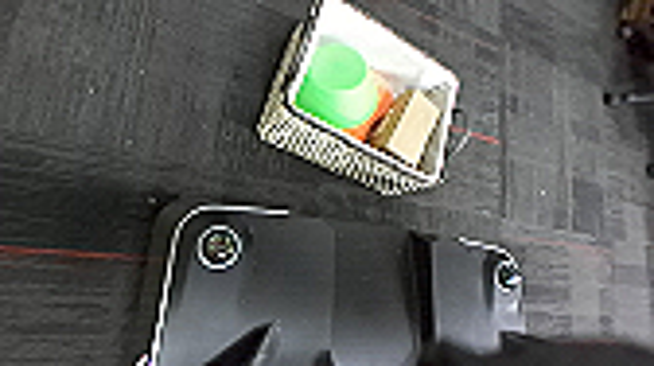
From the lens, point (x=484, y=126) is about 3.7 feet away.
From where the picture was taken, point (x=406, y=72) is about 2.8 feet away.
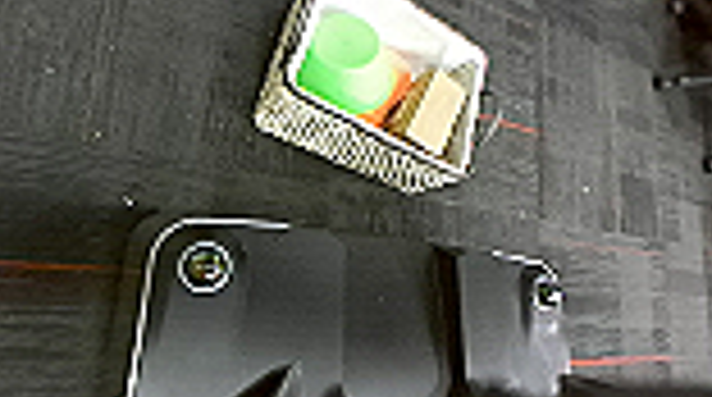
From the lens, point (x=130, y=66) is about 2.2 feet away.
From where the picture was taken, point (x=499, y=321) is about 2.1 feet away.
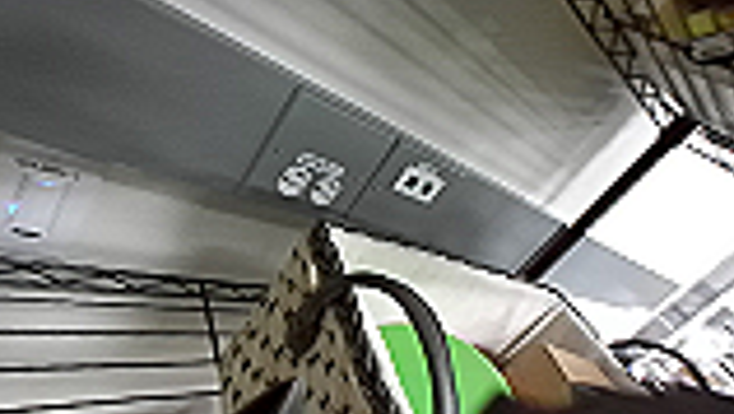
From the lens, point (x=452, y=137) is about 1.8 feet away.
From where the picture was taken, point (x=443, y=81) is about 1.6 feet away.
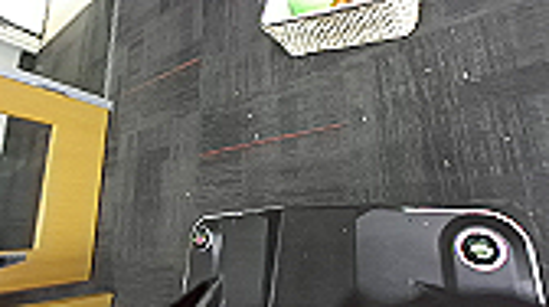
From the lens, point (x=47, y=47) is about 7.9 feet away.
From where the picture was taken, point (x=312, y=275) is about 1.8 feet away.
